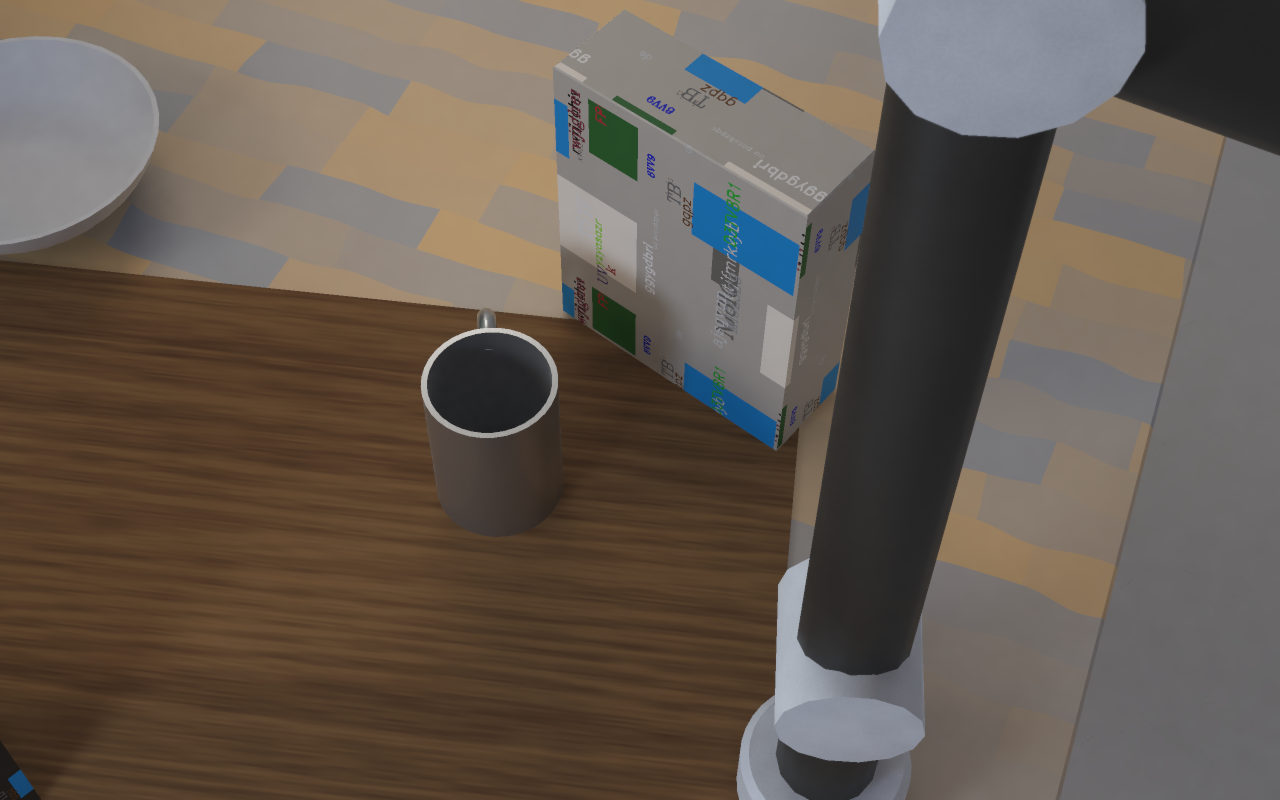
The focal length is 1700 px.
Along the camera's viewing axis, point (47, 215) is 41 inches out.
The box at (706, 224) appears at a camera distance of 33 inches.
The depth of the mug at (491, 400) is 36 inches.
